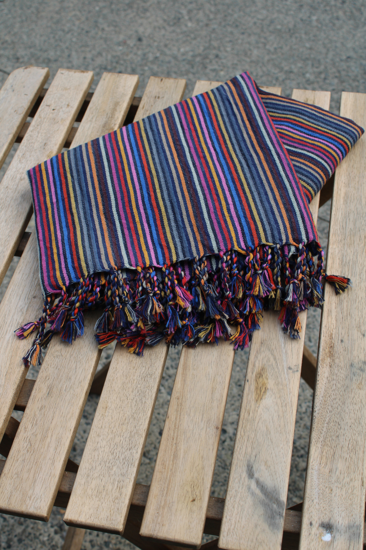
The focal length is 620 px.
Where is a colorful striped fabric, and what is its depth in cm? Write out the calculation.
Position in the image: (184, 221)
Edges: (19, 331), (360, 133)
Size in the image = sqrt((360 - 19)^2 + (331 - 133)^2) = 394 px
Real size: about 49.1 cm
Distance = focal length * real size / size in the image = 620 * 49.1 / 394 = 77.3 cm
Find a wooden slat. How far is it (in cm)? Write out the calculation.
Position in the image: (120, 404)
Edges: (100, 529), (173, 80)
Size in the image = sqrt((173 - 100)^2 + (529 - 80)^2) = 455 px
Real size: about 50.3 cm
Distance = focal length * real size / size in the image = 620 * 50.3 / 455 = 68.5 cm
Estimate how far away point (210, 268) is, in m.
0.752
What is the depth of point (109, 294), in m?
0.745
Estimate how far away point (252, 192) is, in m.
0.783
